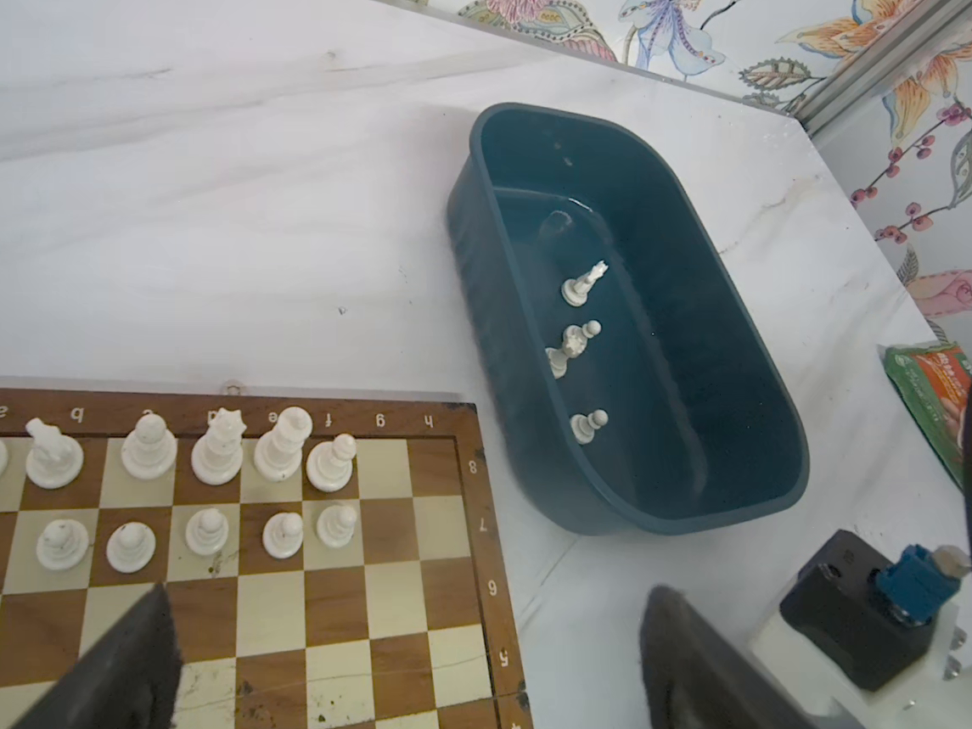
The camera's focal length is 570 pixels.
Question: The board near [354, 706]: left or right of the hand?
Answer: left

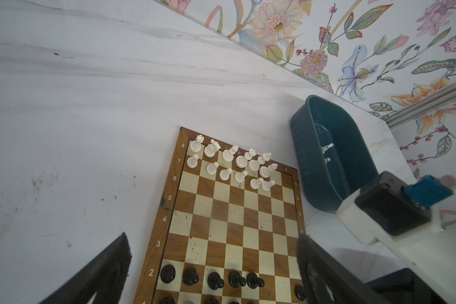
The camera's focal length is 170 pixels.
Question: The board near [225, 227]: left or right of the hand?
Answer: right

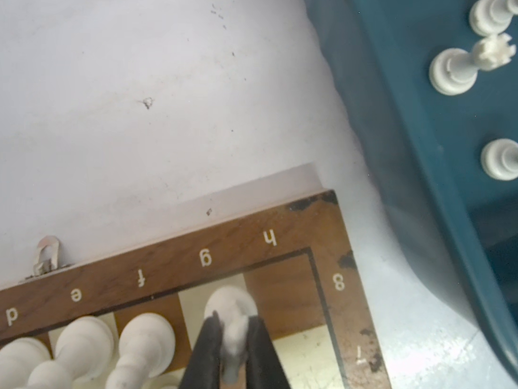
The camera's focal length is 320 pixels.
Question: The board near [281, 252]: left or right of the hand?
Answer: right

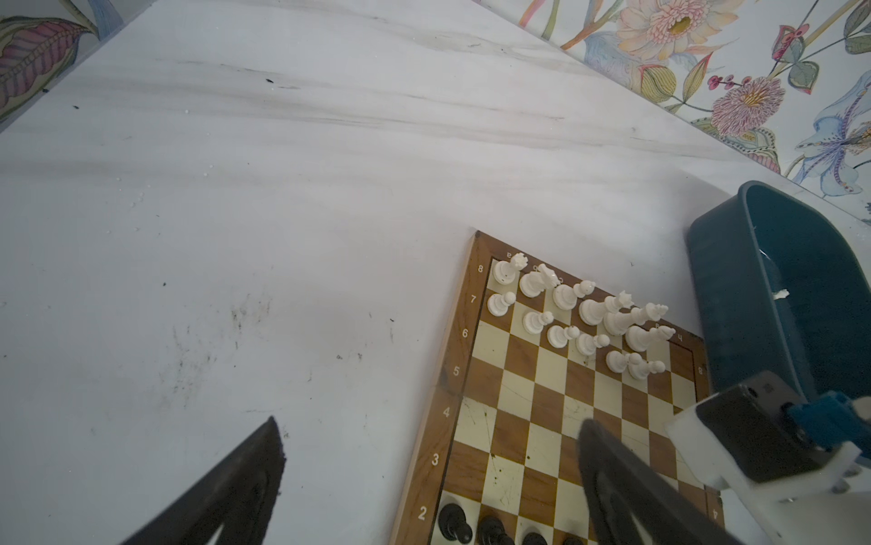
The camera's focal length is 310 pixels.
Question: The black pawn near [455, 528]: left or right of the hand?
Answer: right

